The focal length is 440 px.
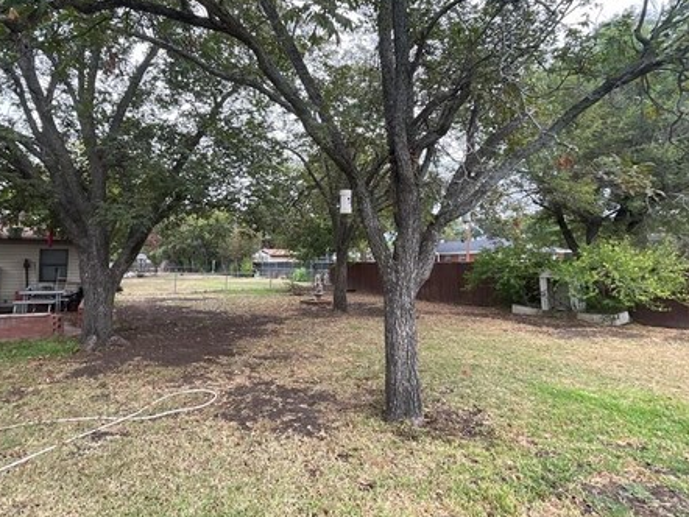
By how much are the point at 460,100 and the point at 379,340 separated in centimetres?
443

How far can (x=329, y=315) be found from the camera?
428 inches

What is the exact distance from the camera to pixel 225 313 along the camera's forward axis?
10.8 meters

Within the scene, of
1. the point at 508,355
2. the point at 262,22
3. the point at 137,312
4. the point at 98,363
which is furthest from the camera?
the point at 137,312

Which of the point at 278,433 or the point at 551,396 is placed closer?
the point at 278,433

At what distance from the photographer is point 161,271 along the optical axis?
4009 centimetres

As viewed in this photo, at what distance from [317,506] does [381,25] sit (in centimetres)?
369

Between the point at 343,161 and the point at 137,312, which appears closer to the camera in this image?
the point at 343,161

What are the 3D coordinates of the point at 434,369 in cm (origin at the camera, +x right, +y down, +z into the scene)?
(106, 134, 560)

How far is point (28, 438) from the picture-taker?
3.26m

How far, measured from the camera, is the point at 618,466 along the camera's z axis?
3271mm

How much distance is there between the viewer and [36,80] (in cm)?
573

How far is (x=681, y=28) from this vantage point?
3.89 meters

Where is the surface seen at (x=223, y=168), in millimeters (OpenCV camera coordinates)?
(-1896, -1401, 6513)

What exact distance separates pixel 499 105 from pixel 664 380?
3.83 metres

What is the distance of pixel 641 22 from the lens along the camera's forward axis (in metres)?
3.82

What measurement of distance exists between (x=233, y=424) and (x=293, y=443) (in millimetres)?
636

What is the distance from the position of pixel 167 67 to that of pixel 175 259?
35736mm

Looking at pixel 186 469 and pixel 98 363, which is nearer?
pixel 186 469

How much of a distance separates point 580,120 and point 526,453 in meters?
8.29

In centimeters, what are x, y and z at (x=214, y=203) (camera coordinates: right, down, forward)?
(-212, -90, 677)

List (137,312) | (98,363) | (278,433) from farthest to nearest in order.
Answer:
(137,312) > (98,363) > (278,433)

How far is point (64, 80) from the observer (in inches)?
235
